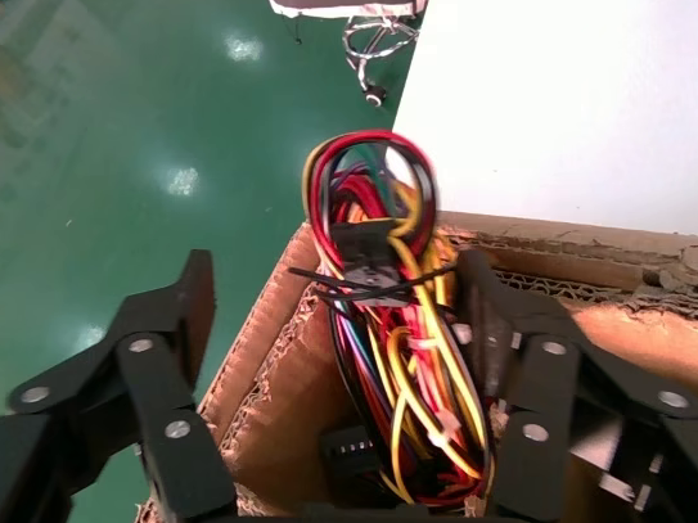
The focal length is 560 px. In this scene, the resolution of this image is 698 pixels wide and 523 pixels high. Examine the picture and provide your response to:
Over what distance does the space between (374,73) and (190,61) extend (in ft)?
4.051

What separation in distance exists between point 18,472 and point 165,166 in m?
2.240

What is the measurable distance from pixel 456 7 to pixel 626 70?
0.224 metres

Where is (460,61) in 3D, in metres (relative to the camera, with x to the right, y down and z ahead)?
(0.118, -0.214, 0.606)

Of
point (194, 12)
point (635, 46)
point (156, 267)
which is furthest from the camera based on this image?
point (194, 12)

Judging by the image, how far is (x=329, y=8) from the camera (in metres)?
1.207

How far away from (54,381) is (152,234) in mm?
2036

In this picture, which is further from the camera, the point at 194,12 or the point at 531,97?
the point at 194,12

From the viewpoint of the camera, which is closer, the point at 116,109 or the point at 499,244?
the point at 499,244

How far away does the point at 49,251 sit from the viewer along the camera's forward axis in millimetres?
2319

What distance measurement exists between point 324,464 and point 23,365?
2.261 m

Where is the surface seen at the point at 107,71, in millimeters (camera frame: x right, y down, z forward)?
(-1271, -1002, 2834)

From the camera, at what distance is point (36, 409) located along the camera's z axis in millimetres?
97

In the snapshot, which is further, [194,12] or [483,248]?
[194,12]

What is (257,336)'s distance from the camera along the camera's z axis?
0.640 ft

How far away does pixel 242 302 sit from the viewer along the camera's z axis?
1657mm

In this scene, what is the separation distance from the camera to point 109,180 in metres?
2.327

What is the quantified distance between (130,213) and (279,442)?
7.011ft

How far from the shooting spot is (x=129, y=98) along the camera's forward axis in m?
2.581

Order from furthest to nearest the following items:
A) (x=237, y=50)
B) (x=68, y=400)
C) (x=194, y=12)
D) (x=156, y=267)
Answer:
(x=194, y=12) > (x=237, y=50) > (x=156, y=267) > (x=68, y=400)

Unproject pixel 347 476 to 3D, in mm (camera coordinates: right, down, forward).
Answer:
(-1, 79, 206)

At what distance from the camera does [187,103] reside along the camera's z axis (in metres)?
2.308

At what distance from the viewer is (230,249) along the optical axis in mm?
1790
